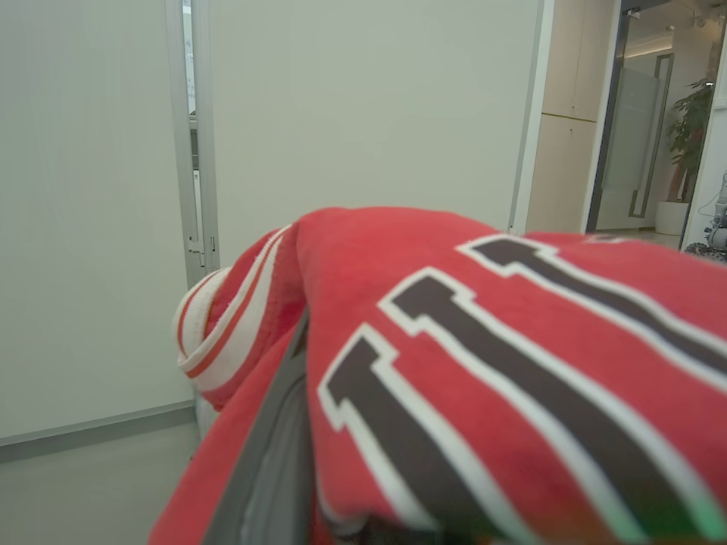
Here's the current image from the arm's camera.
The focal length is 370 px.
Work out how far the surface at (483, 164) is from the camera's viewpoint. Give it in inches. approximately 47.5 inches
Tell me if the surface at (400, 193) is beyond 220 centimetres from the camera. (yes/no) no
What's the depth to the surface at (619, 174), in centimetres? approximately 387.8 centimetres
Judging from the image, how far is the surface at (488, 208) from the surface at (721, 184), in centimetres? approximately 291.1 centimetres
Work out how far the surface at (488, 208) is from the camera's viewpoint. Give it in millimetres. approximately 1261 millimetres
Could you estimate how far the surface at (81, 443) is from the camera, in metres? approximately 0.807 metres
